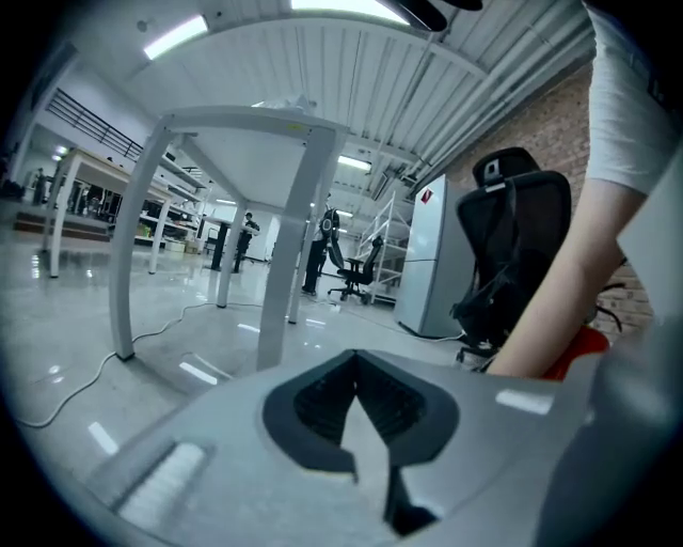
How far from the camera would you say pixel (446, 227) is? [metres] 1.23 m.
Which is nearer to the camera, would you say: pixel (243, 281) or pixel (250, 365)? Pixel (250, 365).
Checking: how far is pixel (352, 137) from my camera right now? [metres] 2.39 m.
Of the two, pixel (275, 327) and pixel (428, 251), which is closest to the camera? Pixel (275, 327).
